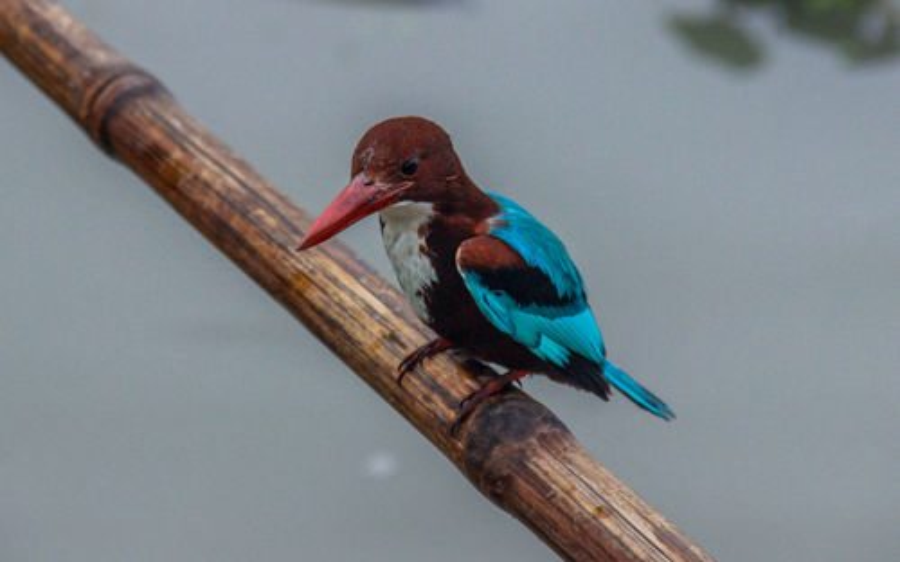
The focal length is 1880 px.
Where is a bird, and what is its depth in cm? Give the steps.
Pixel: (476, 265)
Endpoints: (357, 150), (674, 416)
Apparent size = √((674 - 357)² + (416 - 150)²) = 414 px
True size ≈ 18.0 cm
Depth = focal length × true size / apparent size = 1880 × 18.0 / 414 = 81.7 cm
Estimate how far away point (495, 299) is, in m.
0.809
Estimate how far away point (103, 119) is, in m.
0.968
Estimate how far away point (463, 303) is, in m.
0.819
